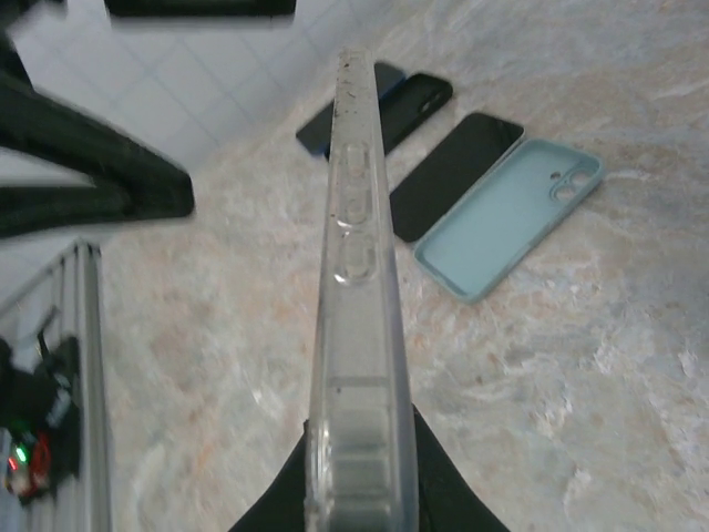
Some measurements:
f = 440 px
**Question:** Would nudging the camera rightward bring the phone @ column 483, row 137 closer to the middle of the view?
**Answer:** Yes

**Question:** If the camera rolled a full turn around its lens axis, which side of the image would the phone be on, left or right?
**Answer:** Right

